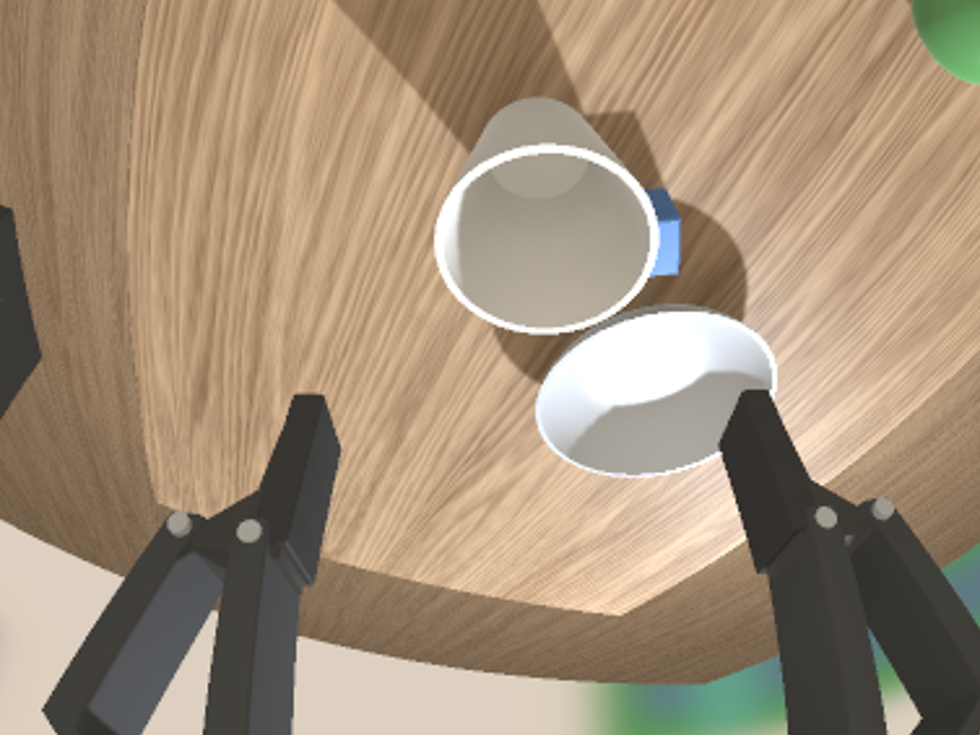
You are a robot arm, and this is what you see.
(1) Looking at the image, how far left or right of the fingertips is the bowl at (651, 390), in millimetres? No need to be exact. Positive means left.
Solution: -99
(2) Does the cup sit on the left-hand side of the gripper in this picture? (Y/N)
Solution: N
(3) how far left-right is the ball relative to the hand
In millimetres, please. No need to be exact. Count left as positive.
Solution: -184
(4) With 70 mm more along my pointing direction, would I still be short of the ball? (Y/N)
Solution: Y
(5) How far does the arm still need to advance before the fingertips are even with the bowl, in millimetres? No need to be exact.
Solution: 168
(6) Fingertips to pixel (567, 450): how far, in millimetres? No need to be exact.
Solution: 245
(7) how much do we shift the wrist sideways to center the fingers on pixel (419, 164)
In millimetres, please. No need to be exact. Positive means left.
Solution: 44
